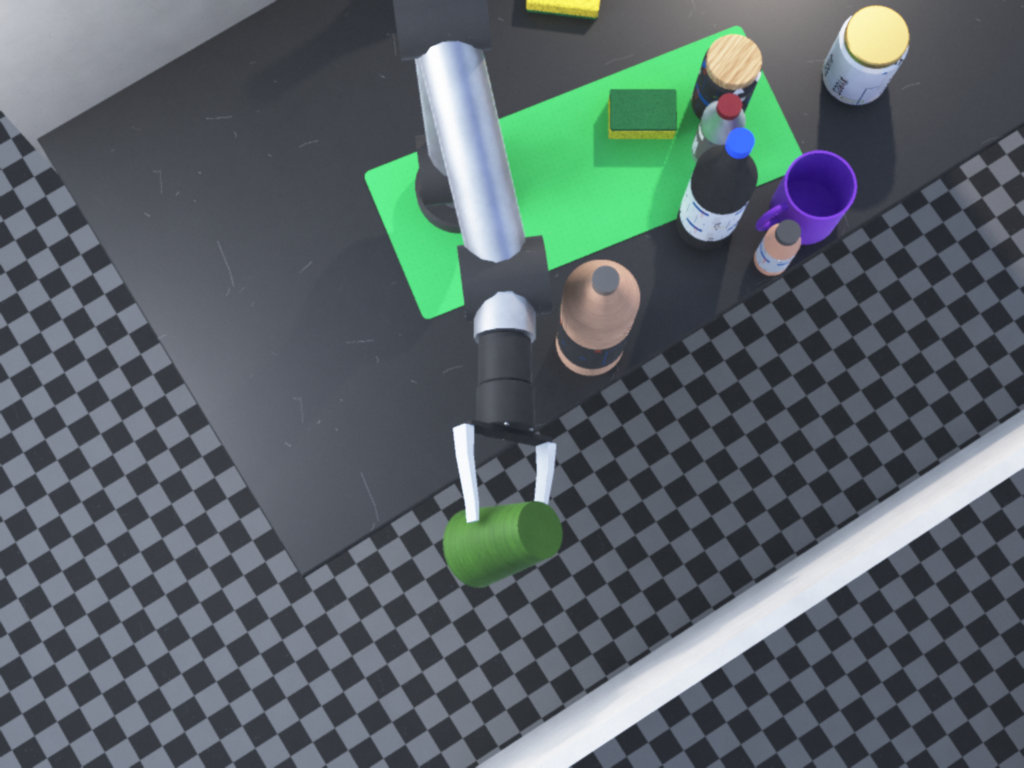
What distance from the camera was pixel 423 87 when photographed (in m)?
1.644

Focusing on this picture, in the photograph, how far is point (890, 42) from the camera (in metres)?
1.850

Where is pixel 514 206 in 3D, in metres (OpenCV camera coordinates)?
(0.003, -0.193, 1.604)

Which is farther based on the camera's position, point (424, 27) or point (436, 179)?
point (436, 179)

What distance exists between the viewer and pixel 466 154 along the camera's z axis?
1568 mm

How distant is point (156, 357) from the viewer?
8.961 ft

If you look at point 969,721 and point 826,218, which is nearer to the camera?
point 826,218

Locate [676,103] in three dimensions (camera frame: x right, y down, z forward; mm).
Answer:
(215, -366, 1930)

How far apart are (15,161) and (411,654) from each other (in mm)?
1196

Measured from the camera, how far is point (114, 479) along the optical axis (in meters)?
2.687

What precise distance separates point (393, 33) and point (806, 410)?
1.137 metres

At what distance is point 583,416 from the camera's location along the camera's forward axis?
2713 millimetres

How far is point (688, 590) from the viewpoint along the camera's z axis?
8.701 ft

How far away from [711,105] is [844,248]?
3.338 ft

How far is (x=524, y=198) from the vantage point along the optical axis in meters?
1.942

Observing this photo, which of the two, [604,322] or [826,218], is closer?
[604,322]

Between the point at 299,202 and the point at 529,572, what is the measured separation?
38.21 inches
